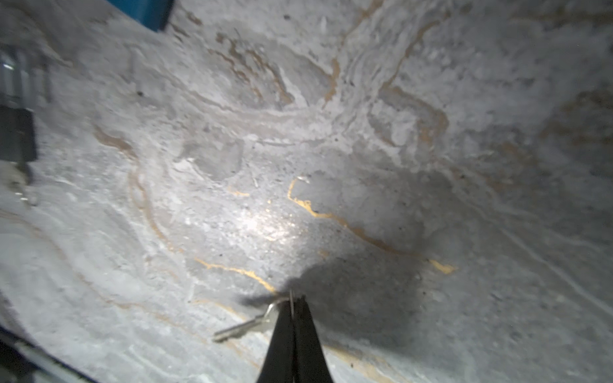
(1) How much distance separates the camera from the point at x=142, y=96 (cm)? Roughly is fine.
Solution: 10
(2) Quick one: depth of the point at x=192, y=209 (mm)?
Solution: 107
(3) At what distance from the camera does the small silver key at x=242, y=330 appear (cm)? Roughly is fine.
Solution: 11
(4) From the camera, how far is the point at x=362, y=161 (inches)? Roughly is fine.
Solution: 3
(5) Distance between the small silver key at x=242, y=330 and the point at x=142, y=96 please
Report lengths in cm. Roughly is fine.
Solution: 12
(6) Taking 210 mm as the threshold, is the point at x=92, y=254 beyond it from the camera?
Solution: No.
